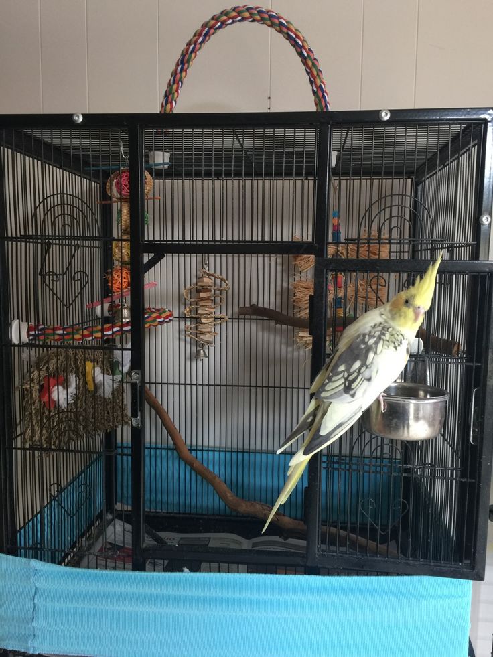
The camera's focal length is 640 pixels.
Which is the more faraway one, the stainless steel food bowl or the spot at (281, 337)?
Farther: the spot at (281, 337)

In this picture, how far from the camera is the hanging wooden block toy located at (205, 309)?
I'd say 102.6cm.

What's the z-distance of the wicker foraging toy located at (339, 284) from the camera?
99.6cm, roughly.

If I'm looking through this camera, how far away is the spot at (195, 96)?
Around 103.2cm.

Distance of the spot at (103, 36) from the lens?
Around 104.0cm.

